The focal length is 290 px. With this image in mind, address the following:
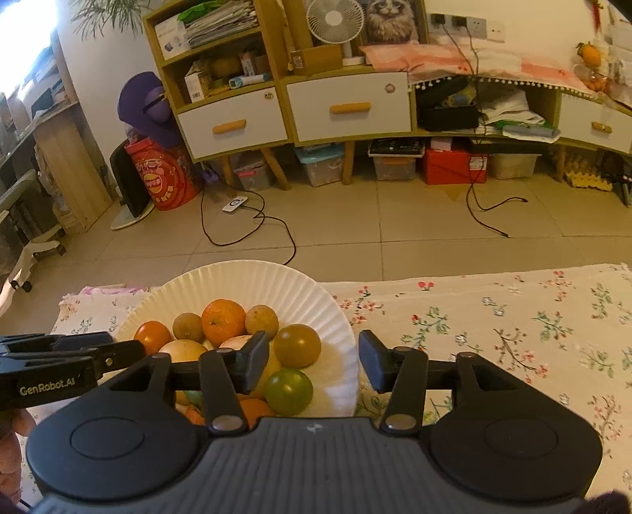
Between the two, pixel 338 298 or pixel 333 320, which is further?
pixel 338 298

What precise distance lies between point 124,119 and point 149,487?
118.1 centimetres

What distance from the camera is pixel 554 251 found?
0.62 m

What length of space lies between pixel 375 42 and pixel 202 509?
116.0 cm

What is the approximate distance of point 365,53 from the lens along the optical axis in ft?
2.33

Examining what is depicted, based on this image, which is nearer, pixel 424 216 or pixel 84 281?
pixel 424 216

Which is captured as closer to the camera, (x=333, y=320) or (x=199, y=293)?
(x=333, y=320)

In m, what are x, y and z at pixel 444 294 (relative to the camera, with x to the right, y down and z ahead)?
(0.112, 0.022, 0.234)

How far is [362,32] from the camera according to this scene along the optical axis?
761mm

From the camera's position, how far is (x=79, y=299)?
1.069 feet

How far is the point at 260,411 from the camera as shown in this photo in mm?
153

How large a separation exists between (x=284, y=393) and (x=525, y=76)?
1035mm

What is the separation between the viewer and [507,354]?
0.18 metres

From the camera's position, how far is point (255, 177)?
3.440 feet

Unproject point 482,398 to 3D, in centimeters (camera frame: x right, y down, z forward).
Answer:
(4.2, 3.2, 5.9)

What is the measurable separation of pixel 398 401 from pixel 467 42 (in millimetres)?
1069

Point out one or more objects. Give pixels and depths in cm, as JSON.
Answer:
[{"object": "floral tablecloth", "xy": [493, 324], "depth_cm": 20.3}, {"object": "green tomato", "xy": [288, 391], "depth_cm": 16.0}, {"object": "olive tomato", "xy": [296, 345], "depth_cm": 18.1}]

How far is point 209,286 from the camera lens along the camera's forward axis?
0.25 metres
